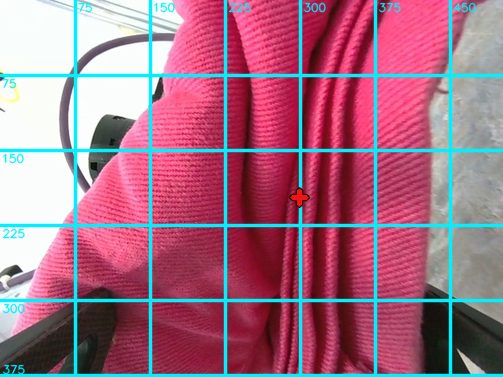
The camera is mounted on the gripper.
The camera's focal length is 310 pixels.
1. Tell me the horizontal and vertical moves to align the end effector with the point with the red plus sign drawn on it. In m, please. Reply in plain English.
The sideways and vertical offset from the gripper's axis to the point with the red plus sign drawn on it is 0.010 metres right and 0.035 metres up.
